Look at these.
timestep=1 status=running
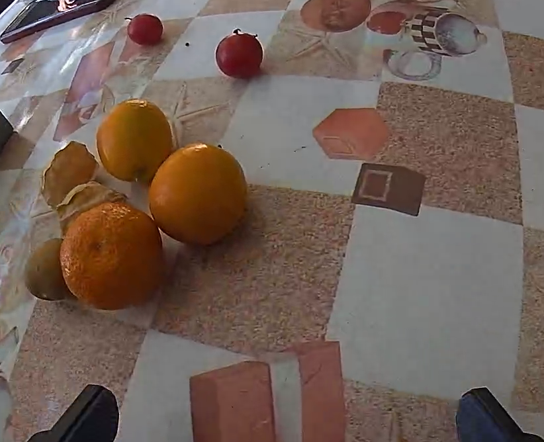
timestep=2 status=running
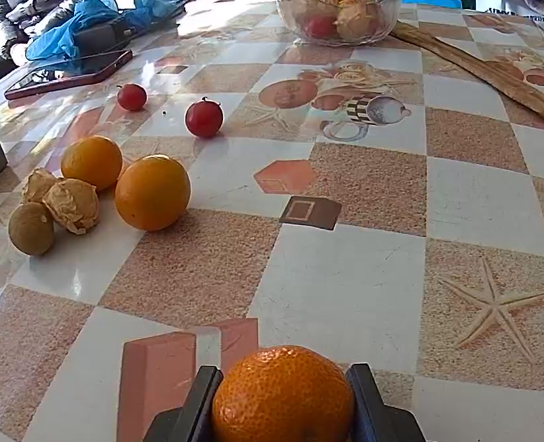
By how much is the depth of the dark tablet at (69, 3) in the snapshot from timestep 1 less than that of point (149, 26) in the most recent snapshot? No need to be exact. 17 cm
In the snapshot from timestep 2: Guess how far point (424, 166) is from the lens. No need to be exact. 20 cm
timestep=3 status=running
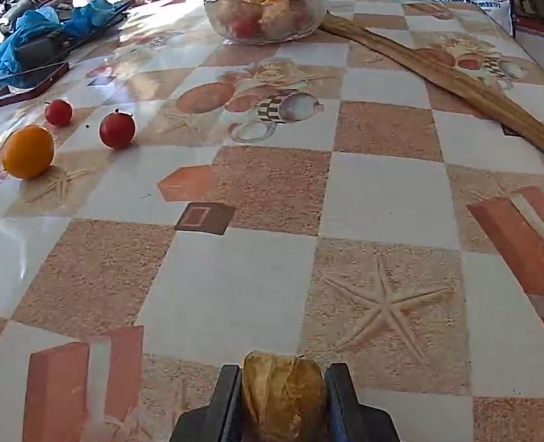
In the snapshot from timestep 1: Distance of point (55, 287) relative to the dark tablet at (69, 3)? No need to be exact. 32 cm
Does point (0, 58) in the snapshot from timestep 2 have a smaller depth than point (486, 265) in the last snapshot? no
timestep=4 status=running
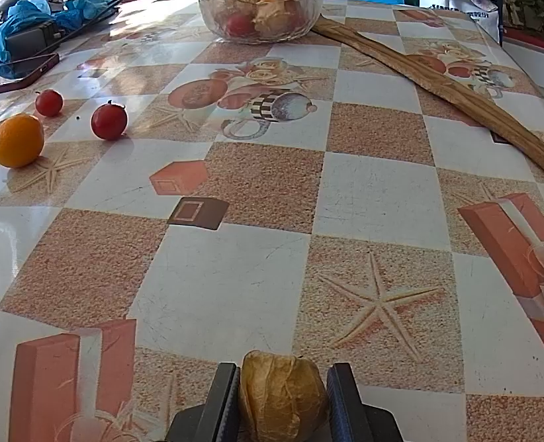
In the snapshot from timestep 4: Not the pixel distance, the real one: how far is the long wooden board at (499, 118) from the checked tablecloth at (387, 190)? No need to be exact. 12 cm
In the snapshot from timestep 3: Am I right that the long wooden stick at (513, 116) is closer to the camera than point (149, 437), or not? no
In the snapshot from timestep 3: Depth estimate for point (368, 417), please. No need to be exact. 9 cm
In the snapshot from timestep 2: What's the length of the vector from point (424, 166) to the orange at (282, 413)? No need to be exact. 16 cm
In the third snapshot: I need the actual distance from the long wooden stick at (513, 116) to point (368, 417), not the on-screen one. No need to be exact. 22 cm
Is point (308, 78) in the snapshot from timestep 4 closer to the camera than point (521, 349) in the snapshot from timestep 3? no
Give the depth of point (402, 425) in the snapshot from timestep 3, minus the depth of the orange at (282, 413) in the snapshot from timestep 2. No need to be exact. 2 cm
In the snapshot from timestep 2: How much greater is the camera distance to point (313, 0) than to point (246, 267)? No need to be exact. 18 cm
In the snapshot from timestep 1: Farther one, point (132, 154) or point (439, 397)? point (132, 154)
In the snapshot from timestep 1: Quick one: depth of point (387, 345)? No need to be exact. 12 cm
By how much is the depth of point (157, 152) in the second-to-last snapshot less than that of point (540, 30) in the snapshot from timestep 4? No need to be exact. 128 cm
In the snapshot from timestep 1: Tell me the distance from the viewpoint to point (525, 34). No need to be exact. 18 cm
